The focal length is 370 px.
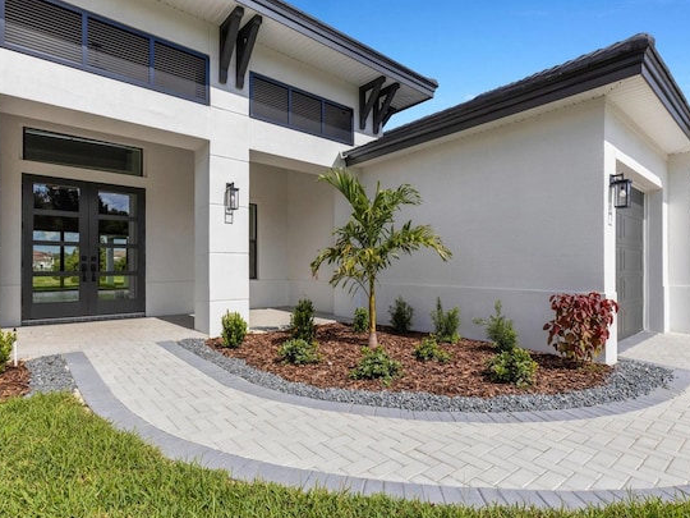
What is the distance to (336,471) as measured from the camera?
293cm

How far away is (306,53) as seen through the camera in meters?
9.47

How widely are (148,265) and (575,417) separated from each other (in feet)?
33.2

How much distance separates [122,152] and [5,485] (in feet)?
30.9

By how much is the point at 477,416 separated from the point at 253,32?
831 centimetres

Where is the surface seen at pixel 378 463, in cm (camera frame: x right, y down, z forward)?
(27, 168, 305)

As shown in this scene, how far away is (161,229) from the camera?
10.5 metres

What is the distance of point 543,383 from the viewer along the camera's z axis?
197 inches

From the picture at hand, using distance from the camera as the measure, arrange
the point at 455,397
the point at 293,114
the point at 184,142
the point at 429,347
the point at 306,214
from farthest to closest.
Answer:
the point at 306,214
the point at 293,114
the point at 184,142
the point at 429,347
the point at 455,397

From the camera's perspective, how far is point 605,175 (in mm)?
6013

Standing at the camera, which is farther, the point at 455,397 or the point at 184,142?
the point at 184,142

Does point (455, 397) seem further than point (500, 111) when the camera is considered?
No

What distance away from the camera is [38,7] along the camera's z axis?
637 cm

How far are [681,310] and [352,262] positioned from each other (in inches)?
321

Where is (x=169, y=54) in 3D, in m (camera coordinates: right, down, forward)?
(-3.64, -4.22, 7.70)

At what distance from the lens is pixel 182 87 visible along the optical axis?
780 cm

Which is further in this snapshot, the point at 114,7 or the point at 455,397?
the point at 114,7

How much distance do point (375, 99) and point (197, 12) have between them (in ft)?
16.8

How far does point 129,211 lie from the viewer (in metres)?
10.1

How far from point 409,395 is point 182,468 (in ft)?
8.56

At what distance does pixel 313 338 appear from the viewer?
7.29 m

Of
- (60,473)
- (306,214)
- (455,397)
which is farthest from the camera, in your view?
(306,214)

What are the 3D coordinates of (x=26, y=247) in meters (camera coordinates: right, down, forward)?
(-7.45, -0.26, 8.60)
